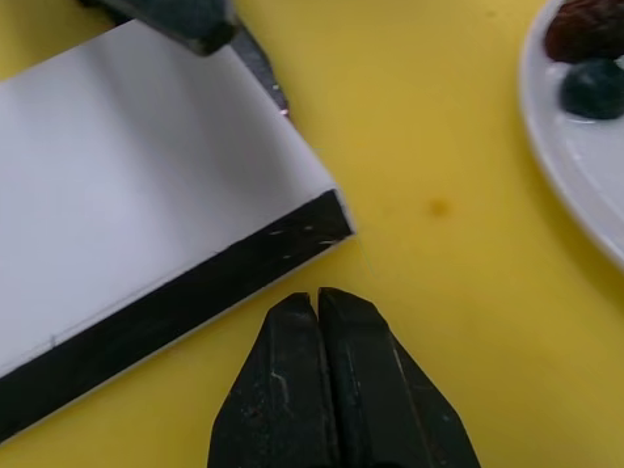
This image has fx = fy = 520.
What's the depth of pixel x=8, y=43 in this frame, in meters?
Maybe 0.156m.
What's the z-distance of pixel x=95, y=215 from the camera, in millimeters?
110mm from the camera.
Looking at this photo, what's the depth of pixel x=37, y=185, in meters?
Roughly 0.113m from the viewpoint.
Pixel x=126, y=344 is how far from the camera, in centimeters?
The depth is 10.4cm.
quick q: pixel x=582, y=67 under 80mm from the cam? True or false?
false
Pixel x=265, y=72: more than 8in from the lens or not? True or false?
false
